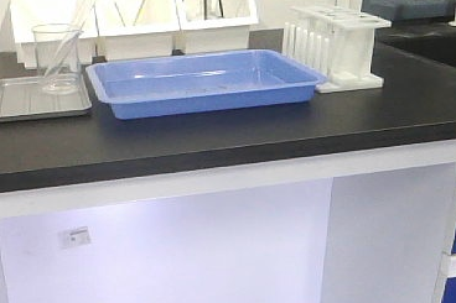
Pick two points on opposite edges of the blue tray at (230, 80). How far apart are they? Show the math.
Real span ~ 32.8 cm
Edge pixels: (93, 93), (320, 72)
Apparent span = sqrt((320 - 93)**2 + (93 - 72)**2) = 228 px
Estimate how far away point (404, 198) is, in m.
0.968
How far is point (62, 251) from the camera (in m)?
1.154
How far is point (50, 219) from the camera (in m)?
1.124
